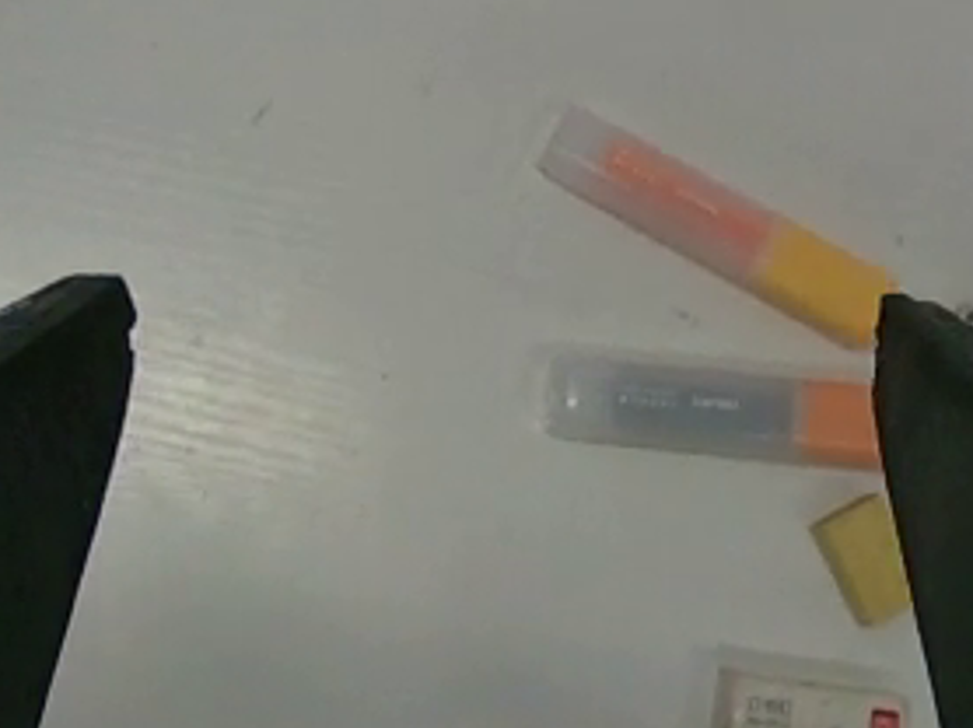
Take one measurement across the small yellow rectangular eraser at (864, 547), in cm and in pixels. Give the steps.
Actual size ~ 3.4 cm
Edge pixels: (843, 506), (897, 612)
Size in pixels = sqrt((897 - 843)**2 + (612 - 506)**2) = 119 px
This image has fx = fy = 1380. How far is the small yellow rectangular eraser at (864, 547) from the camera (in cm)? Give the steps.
Depth = focal length * actual size / size in pixels = 1380 * 3.4 / 119 = 39.4 cm
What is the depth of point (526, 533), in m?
0.396
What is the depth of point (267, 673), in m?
0.372
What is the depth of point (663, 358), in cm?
41.8
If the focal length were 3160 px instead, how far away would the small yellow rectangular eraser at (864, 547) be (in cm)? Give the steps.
Depth = focal length * actual size / size in pixels = 3160 * 3.4 / 119 = 90.3 cm
